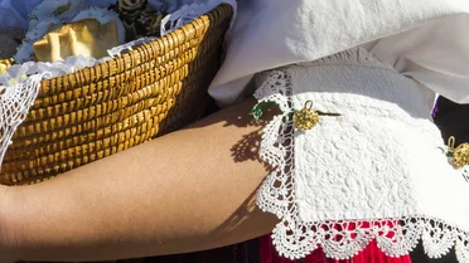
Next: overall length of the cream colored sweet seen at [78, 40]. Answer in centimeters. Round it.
7 cm.
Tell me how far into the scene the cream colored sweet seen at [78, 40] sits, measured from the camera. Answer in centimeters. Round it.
116 cm.
